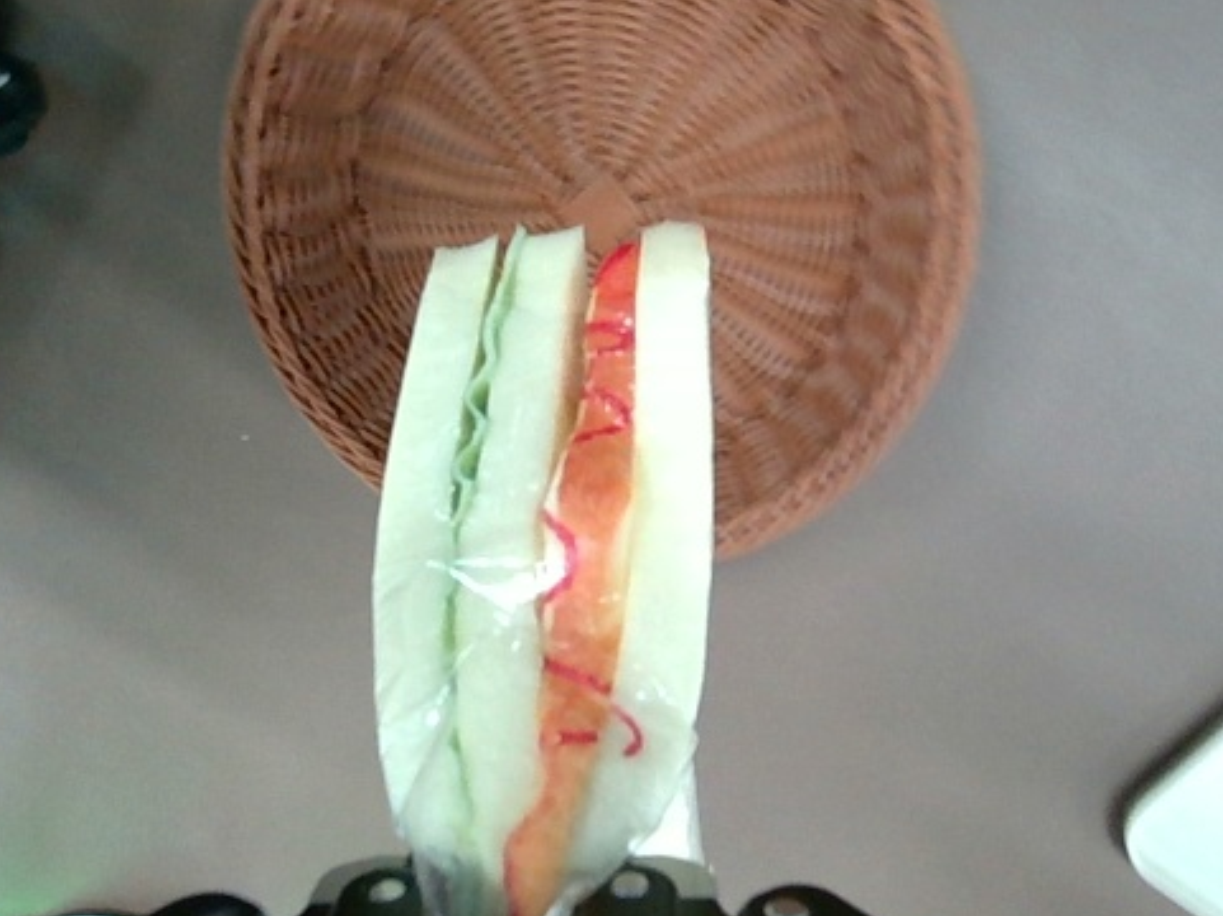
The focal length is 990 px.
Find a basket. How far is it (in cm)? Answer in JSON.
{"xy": [608, 24], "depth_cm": 39.0}
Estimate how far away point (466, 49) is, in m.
0.401
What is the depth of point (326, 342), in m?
0.420
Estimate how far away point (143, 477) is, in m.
0.497
